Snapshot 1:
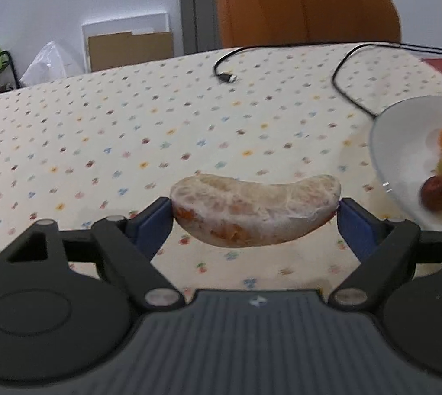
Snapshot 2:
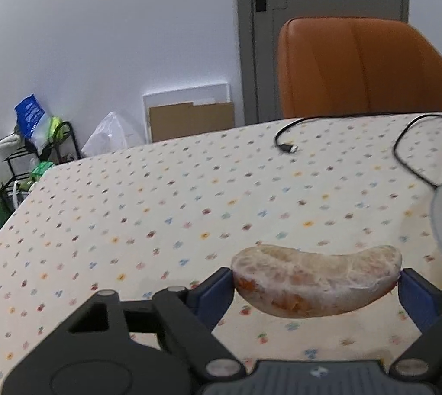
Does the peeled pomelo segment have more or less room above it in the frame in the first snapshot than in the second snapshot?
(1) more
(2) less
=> 2
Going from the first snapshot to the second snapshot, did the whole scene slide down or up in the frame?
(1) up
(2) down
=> 2
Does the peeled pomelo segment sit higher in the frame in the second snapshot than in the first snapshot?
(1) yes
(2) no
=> 2
